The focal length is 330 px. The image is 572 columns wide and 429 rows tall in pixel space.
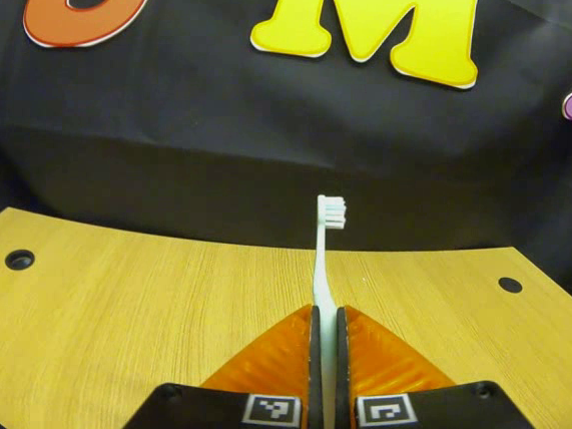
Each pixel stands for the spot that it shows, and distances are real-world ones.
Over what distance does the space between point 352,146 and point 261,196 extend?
0.531 ft

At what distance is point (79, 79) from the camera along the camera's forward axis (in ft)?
1.219

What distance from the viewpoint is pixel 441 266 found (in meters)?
0.563

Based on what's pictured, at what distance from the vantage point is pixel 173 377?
303 mm

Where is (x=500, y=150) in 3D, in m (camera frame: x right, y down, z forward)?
(0.377, -0.120, 0.464)

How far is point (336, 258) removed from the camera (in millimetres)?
552

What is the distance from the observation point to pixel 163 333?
1.178 feet

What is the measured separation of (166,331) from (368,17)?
54.1 centimetres

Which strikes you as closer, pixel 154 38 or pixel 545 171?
pixel 154 38

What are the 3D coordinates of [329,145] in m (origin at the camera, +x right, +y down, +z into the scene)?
(0.062, -0.113, 0.451)

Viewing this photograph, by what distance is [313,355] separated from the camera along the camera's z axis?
4.59 inches

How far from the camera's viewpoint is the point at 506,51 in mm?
368

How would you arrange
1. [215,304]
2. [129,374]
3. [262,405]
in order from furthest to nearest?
[215,304], [129,374], [262,405]

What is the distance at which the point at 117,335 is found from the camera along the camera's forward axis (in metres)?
0.337

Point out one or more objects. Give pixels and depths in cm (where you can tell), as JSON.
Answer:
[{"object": "toothbrush", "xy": [323, 295]}, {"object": "wooden desktop", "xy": [94, 312], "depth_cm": 35.8}]

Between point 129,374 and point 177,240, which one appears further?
point 177,240

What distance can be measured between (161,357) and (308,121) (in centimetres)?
40.0

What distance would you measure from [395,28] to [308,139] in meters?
0.228
